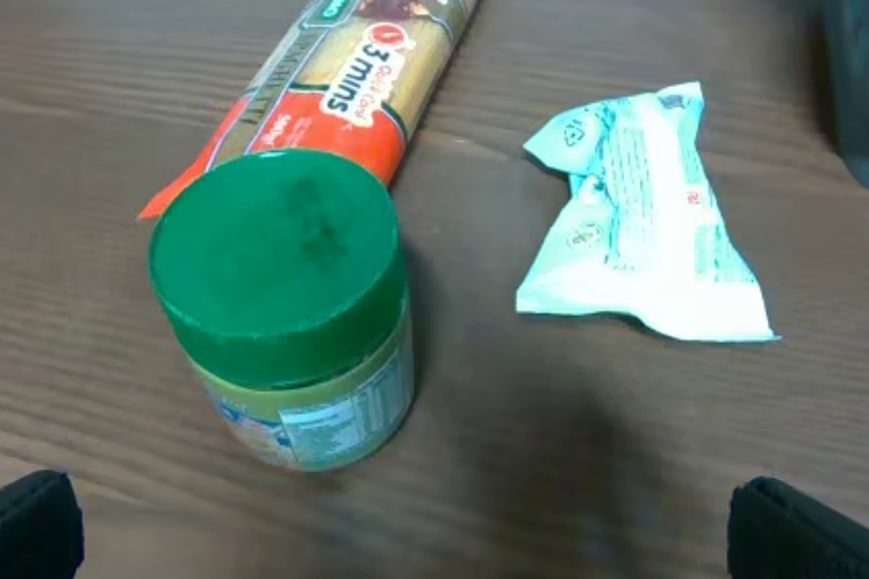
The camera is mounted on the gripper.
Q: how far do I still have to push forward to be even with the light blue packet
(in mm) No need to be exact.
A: 132
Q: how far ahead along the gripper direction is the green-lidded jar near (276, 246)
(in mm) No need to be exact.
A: 86
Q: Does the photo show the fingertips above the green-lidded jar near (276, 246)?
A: no
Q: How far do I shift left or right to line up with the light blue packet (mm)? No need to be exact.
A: 79 to the right
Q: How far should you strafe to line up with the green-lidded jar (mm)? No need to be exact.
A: 31 to the left
